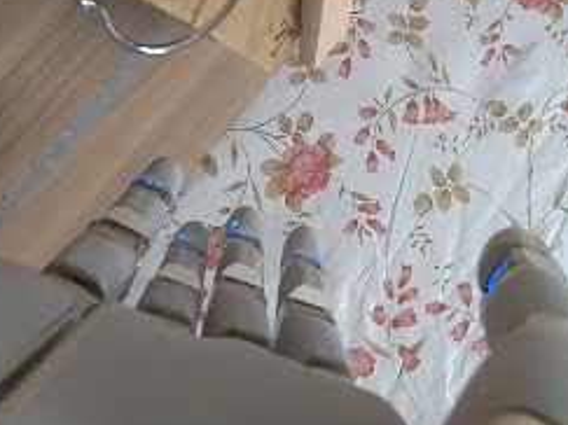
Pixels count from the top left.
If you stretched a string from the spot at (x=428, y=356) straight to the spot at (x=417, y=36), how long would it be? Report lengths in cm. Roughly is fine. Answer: 33 centimeters
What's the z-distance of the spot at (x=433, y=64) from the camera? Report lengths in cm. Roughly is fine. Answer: 59 centimeters
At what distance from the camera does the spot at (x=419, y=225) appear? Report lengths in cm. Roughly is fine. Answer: 57 centimeters
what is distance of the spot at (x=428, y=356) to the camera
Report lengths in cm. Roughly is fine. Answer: 56 centimeters
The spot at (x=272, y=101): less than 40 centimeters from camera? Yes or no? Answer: no
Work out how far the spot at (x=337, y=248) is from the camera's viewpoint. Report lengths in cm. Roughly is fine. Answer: 56 centimeters
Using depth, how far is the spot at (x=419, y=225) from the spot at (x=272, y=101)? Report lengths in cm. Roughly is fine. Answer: 21 centimeters
